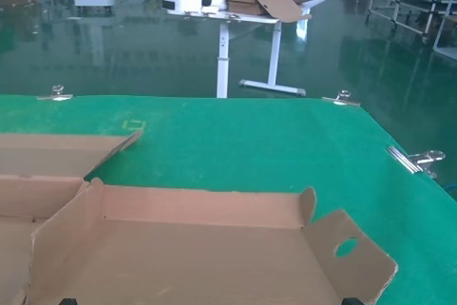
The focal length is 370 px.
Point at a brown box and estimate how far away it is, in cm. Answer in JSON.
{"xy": [191, 281], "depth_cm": 32.4}
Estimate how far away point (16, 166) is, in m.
0.462
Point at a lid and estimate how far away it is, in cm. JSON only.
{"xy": [49, 155], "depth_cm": 53.5}
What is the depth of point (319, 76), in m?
2.766
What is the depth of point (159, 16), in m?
4.452
